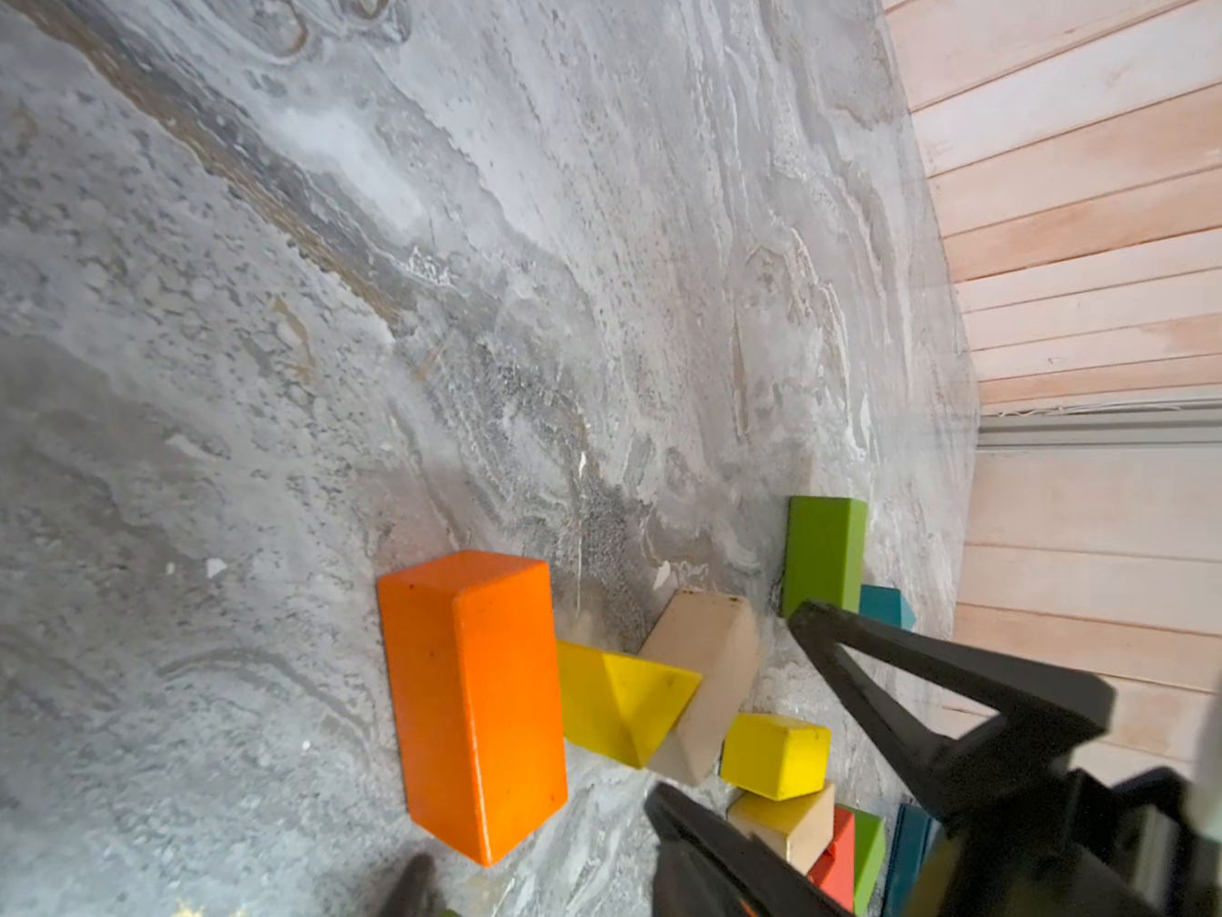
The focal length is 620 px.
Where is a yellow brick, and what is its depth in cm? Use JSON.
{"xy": [779, 751], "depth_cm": 26.0}
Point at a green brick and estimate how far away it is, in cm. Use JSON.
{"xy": [828, 522], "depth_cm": 30.1}
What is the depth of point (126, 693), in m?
0.106
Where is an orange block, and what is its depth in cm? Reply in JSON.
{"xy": [467, 617], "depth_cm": 12.4}
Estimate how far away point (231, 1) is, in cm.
11.1
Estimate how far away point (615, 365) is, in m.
0.201
